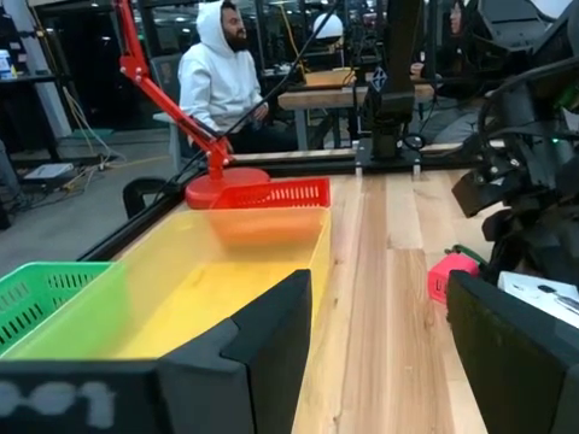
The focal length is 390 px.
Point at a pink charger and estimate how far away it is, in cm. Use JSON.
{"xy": [456, 261], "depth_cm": 37.8}
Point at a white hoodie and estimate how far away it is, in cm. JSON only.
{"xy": [217, 72], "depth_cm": 212.2}
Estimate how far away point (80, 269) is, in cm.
37.2
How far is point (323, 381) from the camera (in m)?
0.299
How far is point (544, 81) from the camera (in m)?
0.317
